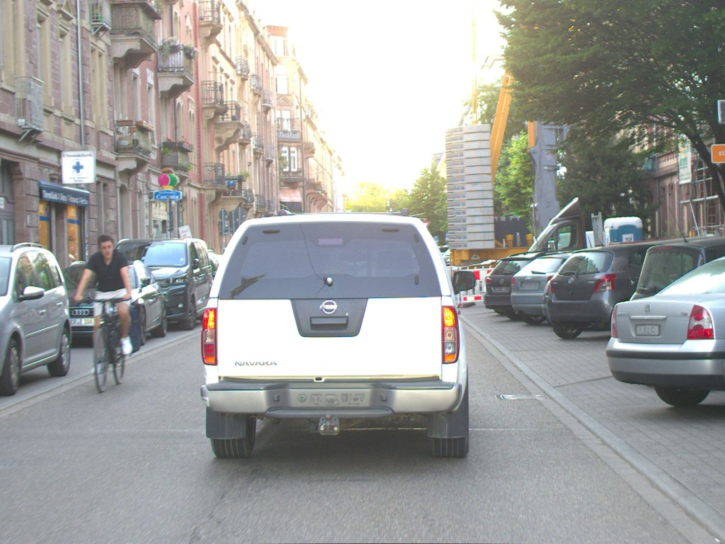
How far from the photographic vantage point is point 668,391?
14.4m

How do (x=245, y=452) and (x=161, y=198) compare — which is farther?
(x=161, y=198)

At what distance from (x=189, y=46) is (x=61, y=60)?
59.1 feet

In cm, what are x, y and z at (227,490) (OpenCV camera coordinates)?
(-85, 137, 984)

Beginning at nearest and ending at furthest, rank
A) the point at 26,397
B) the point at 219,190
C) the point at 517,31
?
the point at 26,397
the point at 517,31
the point at 219,190

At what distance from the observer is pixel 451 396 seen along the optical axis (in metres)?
9.95

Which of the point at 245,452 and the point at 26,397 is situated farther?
the point at 26,397

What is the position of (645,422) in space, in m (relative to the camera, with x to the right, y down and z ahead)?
(2.46, 1.30, 13.44)

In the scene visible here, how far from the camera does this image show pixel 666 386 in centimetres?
1373

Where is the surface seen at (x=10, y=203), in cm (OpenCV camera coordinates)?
(-713, -137, 3156)

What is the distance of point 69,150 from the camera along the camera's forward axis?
37901mm

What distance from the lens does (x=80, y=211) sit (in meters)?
39.0

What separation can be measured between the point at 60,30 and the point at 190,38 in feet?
59.1

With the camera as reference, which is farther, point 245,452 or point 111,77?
point 111,77

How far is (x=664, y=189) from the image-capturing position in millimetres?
68442

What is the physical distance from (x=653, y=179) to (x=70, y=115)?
35.6m

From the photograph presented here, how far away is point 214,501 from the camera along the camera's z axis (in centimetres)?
935

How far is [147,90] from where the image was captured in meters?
51.1

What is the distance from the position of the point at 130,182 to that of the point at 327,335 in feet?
118

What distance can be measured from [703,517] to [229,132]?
6423 centimetres

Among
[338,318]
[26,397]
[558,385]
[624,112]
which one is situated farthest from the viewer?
[624,112]

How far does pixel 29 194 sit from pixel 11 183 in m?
2.48

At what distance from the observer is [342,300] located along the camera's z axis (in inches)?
395
